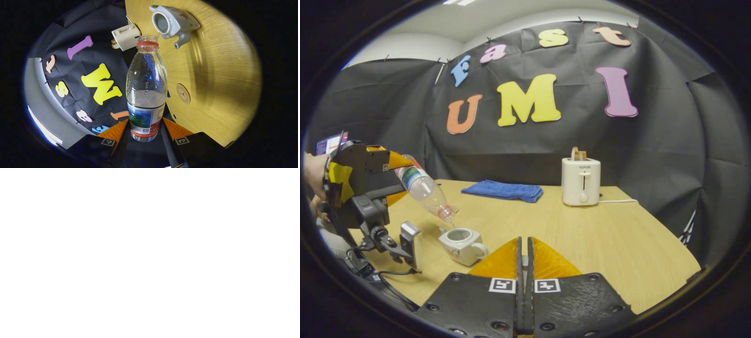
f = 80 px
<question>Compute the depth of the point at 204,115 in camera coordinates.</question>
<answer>~23.6cm</answer>
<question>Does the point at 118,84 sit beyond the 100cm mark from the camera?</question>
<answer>no</answer>
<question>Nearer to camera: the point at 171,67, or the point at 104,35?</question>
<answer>the point at 171,67</answer>
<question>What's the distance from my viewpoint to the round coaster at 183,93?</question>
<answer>~35.1cm</answer>
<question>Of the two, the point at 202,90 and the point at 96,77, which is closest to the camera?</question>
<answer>the point at 202,90</answer>
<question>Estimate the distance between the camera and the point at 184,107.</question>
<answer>~41.5cm</answer>
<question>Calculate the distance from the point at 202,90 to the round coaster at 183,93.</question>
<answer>~14.5cm</answer>
